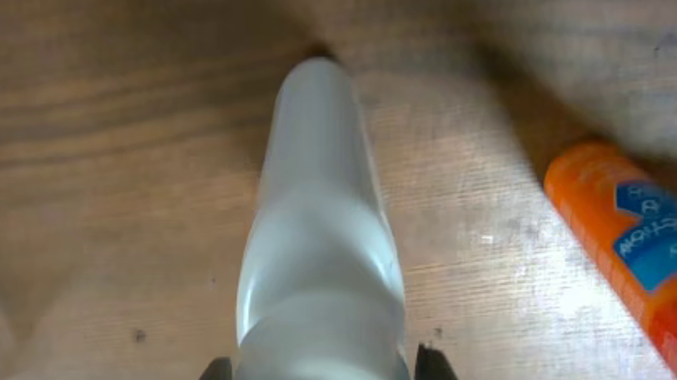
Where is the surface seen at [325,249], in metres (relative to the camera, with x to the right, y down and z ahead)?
(-0.003, 0.011, 0.100)

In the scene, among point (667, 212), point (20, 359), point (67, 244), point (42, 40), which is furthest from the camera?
point (20, 359)

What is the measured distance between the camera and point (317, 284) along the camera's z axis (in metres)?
0.095

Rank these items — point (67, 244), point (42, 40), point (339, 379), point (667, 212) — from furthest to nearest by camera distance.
point (67, 244) > point (42, 40) > point (667, 212) > point (339, 379)

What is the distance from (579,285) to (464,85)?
0.094 metres

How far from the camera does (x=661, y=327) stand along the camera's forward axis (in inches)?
5.03

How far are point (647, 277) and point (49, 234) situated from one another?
0.657 ft

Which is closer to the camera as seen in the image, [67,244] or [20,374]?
[67,244]

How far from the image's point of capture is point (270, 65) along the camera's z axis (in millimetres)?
175

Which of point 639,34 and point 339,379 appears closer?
point 339,379

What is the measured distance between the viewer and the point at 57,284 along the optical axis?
0.216m

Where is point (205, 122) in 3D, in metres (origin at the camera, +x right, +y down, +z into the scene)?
(-0.046, -0.023, 0.184)

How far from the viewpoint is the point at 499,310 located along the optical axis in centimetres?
22.1

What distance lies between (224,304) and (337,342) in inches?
5.68

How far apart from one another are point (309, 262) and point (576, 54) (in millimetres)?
124

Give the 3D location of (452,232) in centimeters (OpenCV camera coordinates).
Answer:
(4.2, 1.6, 20.4)

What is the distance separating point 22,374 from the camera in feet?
0.786

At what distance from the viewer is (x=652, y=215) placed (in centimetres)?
14.6

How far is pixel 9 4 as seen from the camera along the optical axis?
166 mm

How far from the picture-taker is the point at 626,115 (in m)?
0.184

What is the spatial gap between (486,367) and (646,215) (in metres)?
0.113

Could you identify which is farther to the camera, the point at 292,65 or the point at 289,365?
the point at 292,65

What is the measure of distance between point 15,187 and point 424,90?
6.08 inches
